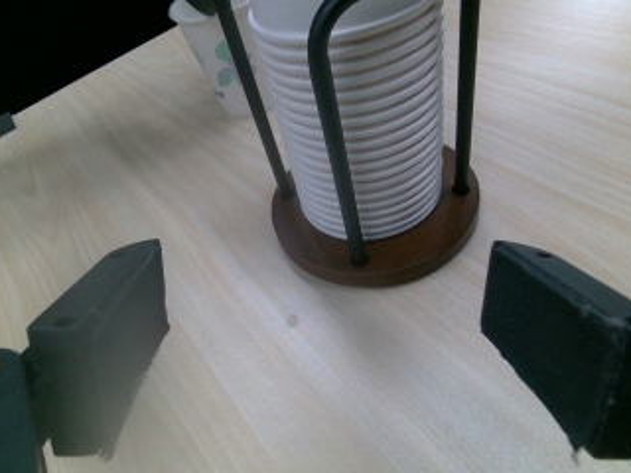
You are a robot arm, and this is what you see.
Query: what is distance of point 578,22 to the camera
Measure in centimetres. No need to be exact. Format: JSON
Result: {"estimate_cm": 31}
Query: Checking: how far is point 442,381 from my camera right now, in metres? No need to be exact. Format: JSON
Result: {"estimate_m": 0.17}
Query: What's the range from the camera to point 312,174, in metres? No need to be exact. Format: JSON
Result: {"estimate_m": 0.19}
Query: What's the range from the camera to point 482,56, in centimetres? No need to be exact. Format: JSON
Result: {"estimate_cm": 31}
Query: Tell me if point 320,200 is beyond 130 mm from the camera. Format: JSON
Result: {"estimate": true}
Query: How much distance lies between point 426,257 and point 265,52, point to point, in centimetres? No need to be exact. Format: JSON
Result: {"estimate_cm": 11}
